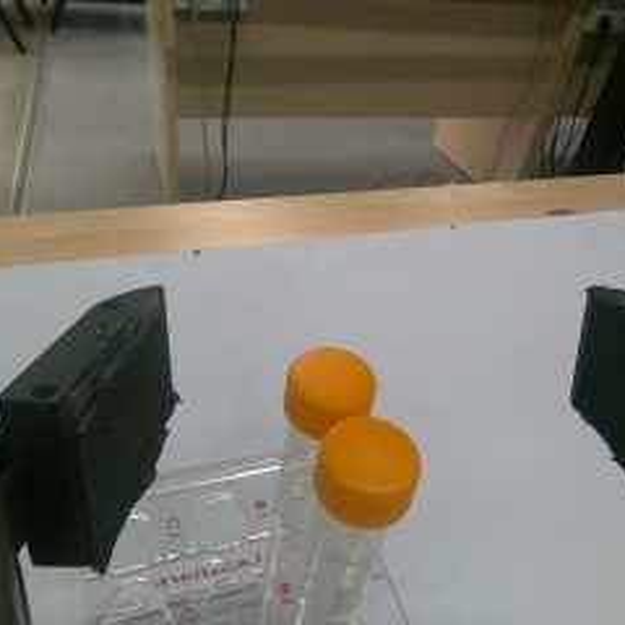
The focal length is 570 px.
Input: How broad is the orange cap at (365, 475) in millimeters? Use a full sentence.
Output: A gripper closing on the orange cap at (365, 475) needs an opening of about 20 millimetres.
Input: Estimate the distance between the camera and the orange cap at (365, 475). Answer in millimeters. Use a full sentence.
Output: The distance from the camera to the orange cap at (365, 475) comes out to 109 millimetres.
